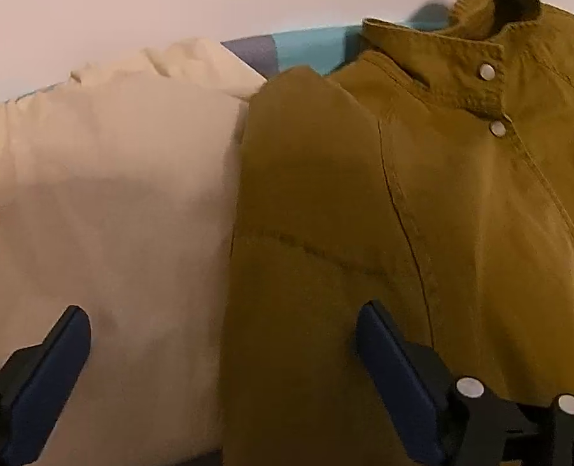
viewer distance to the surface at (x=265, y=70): 308 mm
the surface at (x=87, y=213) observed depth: 152 mm
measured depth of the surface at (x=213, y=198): 164 mm
